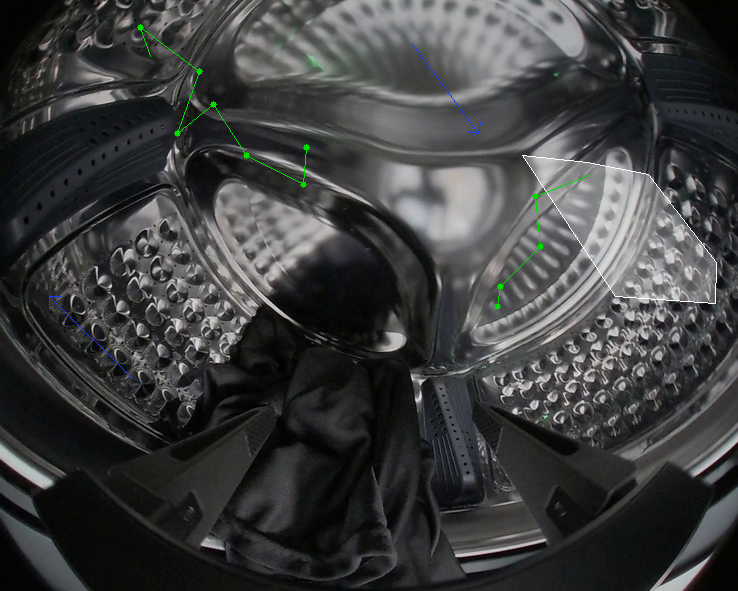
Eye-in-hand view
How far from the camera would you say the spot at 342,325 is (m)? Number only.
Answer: 0.275
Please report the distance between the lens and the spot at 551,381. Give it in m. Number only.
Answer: 0.215
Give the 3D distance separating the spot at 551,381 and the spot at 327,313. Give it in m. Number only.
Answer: 0.311
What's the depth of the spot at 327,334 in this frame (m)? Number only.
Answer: 0.293
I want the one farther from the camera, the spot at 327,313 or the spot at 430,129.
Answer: spot at 327,313
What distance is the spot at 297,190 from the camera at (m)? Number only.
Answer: 0.153
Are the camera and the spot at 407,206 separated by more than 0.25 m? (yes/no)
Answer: No
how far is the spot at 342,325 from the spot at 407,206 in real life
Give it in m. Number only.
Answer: 0.180
